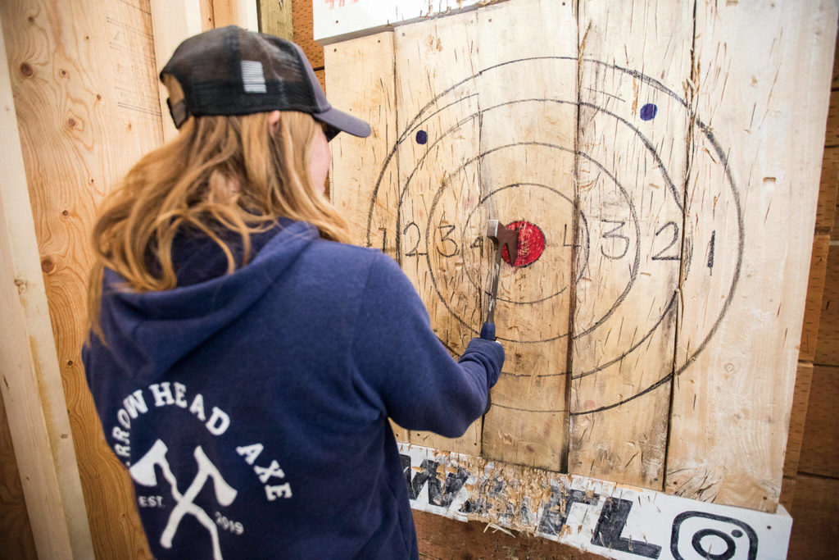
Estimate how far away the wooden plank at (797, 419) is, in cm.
89.6
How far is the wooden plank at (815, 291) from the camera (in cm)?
87.0
